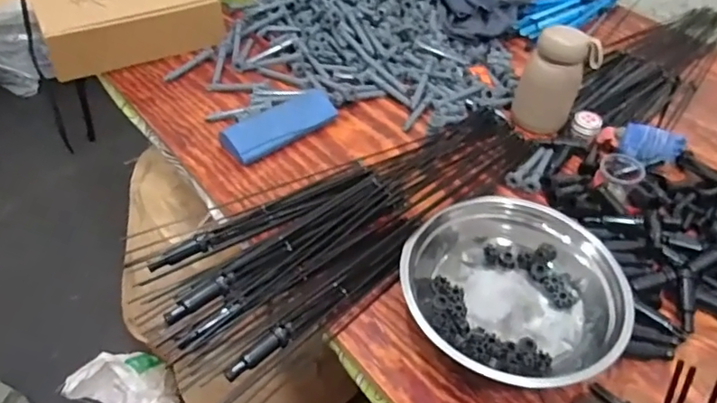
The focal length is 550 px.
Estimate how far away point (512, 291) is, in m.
0.528
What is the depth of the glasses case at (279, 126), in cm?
77.0
